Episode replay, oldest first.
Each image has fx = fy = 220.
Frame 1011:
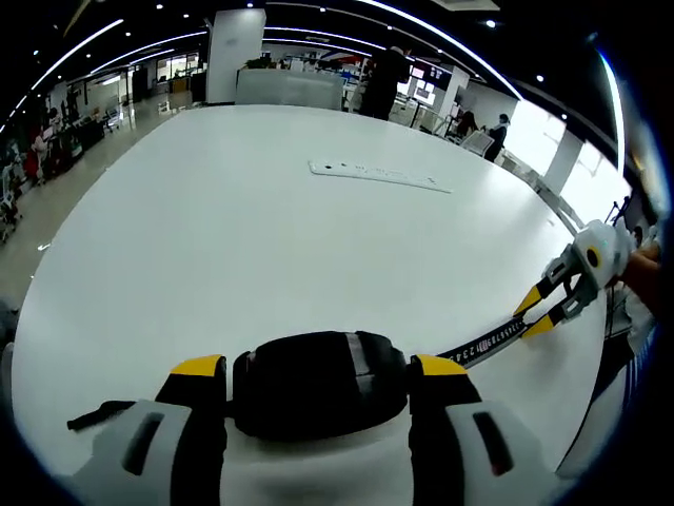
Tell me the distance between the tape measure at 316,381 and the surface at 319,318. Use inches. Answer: Around 3.8 inches
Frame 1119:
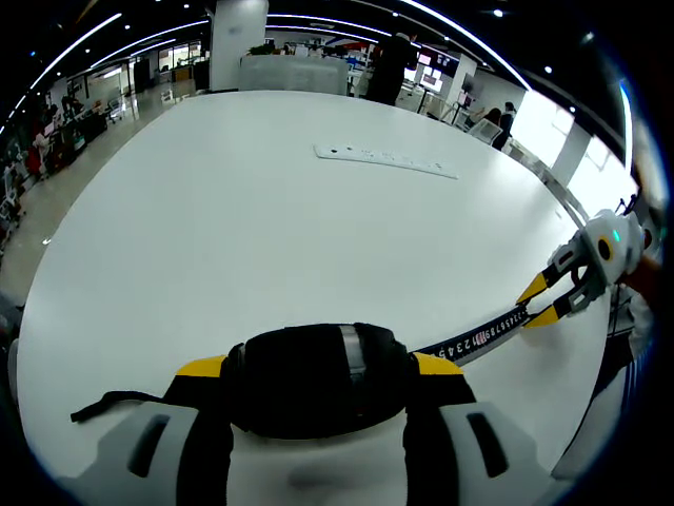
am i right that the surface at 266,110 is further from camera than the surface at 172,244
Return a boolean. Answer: True
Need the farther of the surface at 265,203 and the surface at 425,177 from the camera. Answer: The surface at 425,177
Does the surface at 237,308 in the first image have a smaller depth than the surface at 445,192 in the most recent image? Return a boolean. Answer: True
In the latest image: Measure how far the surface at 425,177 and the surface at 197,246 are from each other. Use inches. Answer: Around 14.4 inches
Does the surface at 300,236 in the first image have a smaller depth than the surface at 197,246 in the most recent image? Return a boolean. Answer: False
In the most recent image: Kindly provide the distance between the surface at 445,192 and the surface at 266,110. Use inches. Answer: Around 19.0 inches
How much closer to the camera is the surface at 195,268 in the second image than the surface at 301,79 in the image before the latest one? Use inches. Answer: 21.1 inches
